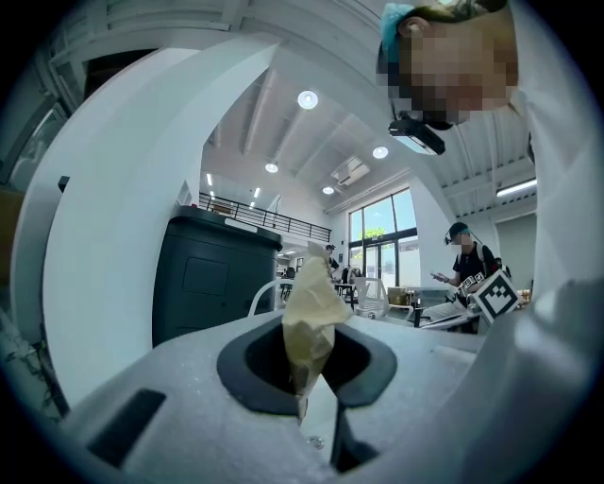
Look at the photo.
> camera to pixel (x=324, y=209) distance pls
724 cm from the camera.
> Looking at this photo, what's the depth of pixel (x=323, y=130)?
433 cm or so.
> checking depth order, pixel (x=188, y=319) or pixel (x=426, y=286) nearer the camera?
I'd say pixel (x=188, y=319).
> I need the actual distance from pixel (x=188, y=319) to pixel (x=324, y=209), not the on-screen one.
Best guess: 725 cm.
